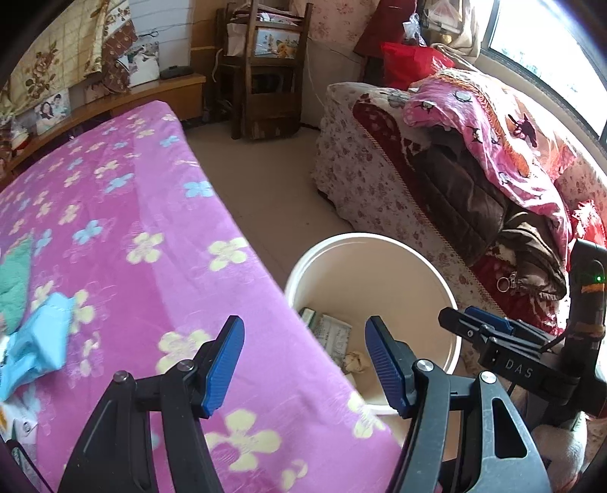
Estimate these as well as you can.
larger camera distance the point at (209, 109) or the point at (251, 206) - the point at (209, 109)
more distant: the point at (417, 399) or the point at (238, 205) - the point at (238, 205)
closest to lens, the point at (463, 303) or the point at (417, 336) - the point at (417, 336)
depth at the point at (342, 96) - 59.5 centimetres
real distance the point at (238, 205) to the point at (209, 109) - 98.7 centimetres
